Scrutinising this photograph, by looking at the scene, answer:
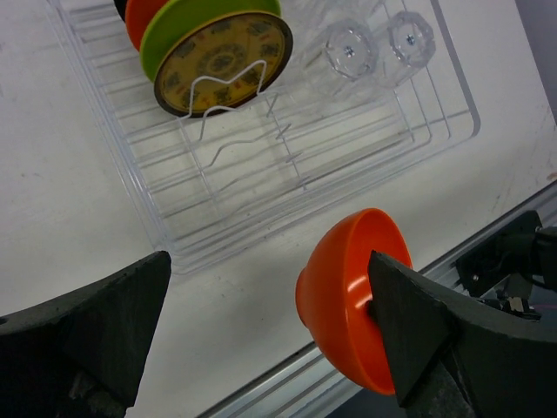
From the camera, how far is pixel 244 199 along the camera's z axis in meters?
0.43

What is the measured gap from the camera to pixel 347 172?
0.48m

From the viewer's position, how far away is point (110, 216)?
1.225 ft

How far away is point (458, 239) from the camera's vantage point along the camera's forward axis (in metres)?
0.55

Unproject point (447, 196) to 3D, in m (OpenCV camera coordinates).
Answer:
(0.263, -0.025, 0.543)

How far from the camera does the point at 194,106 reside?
384 mm

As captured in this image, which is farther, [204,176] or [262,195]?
[262,195]

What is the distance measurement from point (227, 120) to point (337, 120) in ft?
0.51

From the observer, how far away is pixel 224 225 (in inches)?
16.42

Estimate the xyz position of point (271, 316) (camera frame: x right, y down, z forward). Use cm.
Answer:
(-1.6, 13.5, 43.6)

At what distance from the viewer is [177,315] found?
39.5 centimetres

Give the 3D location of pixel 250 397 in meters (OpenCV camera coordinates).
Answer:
(-0.042, 0.231, 0.418)

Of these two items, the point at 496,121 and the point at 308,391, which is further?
the point at 496,121

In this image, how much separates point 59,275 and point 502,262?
610 mm

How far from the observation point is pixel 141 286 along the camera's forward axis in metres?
0.12

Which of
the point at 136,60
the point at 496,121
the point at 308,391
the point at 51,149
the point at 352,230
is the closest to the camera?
the point at 352,230

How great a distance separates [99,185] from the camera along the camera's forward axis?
0.37 m

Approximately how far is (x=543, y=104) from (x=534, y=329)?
751 mm

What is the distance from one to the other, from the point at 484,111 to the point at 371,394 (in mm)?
494

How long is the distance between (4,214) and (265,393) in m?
0.35

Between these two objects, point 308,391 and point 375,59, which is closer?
point 375,59

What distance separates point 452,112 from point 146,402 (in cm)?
59.9

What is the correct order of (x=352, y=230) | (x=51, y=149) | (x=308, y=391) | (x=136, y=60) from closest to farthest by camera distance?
(x=352, y=230)
(x=51, y=149)
(x=136, y=60)
(x=308, y=391)
